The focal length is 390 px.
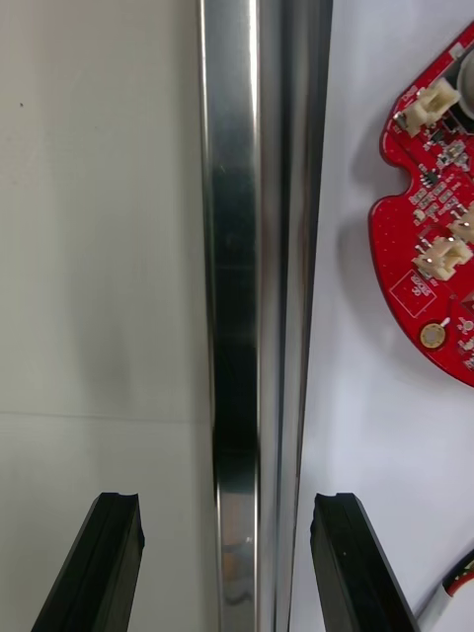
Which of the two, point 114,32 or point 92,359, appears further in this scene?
point 92,359

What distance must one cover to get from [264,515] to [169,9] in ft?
0.405

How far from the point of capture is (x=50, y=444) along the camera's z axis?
5.16 inches

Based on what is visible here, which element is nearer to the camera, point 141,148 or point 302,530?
point 141,148

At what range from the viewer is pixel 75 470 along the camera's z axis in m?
0.134

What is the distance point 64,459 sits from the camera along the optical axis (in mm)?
133

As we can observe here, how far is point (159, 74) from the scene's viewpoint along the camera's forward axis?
94 mm

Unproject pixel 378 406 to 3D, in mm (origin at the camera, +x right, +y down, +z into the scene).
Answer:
(45, 27, 116)

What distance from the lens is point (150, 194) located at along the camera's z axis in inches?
4.07

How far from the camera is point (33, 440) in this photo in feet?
0.430

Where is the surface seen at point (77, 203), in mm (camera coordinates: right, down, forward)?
(-41, -30, 106)

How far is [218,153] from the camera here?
0.070m

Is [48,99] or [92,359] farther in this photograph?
[92,359]

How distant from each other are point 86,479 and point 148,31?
135 millimetres

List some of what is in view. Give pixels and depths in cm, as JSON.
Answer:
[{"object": "metal tray", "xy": [232, 296], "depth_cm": 7.8}, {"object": "red circuit board", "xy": [434, 247], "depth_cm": 8.6}, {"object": "bare worktop", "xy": [99, 247], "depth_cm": 10.9}]

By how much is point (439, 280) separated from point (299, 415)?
0.174ft

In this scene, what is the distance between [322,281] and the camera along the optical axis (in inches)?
4.15

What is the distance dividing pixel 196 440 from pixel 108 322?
0.155 feet
